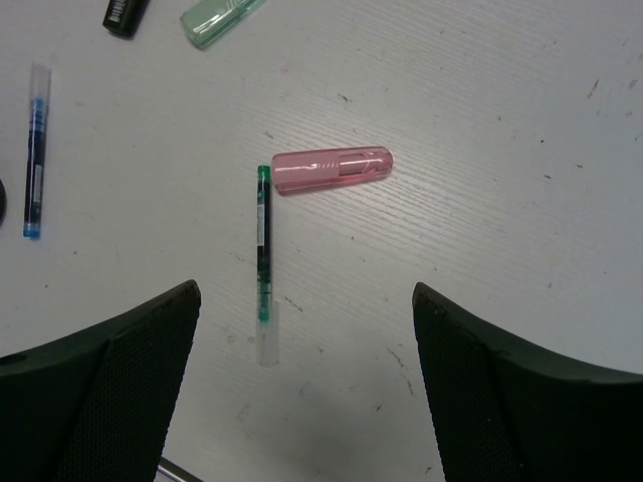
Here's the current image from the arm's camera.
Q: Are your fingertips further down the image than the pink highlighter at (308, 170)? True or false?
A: True.
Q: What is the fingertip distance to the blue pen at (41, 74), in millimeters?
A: 326 mm.
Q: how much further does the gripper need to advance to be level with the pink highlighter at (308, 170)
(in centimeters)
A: 13.5 cm.
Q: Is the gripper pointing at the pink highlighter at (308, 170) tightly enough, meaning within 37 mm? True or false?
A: False.
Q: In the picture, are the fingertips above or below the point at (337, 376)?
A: Above.
